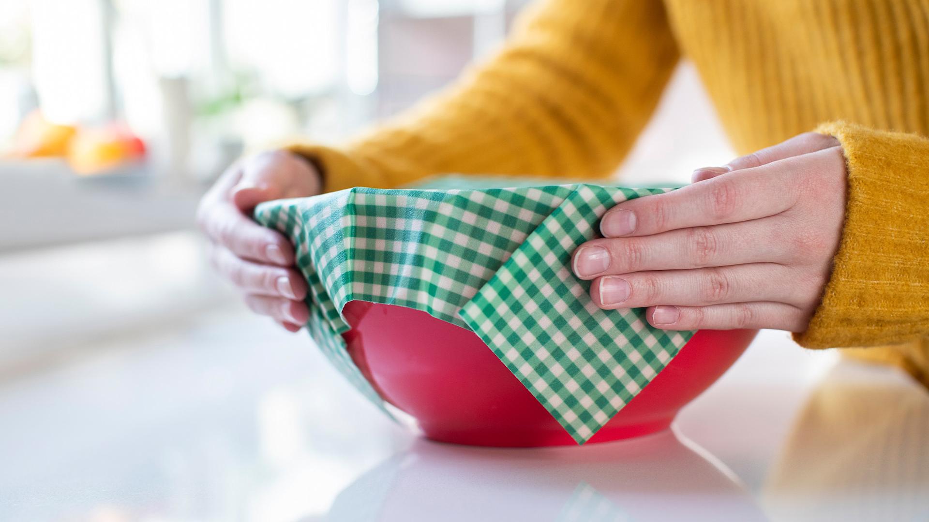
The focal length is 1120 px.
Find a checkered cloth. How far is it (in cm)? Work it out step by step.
Pixel: (481, 283)
Edges: (262, 205), (674, 354)
Apparent size = √((674 - 262)² + (354 - 205)²) = 438 px
Physical size ≈ 18.2 cm
Depth = focal length · physical size / apparent size = 1120 · 18.2 / 438 = 46.5 cm
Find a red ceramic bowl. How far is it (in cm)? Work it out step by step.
Pixel: (493, 393)
Edges: (360, 368), (699, 393)
Apparent size = √((699 - 360)² + (393 - 368)²) = 340 px
Physical size ≈ 15.5 cm
Depth = focal length · physical size / apparent size = 1120 · 15.5 / 340 = 51.1 cm
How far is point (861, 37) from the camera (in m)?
0.73
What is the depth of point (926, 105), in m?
0.70
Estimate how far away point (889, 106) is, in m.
0.72
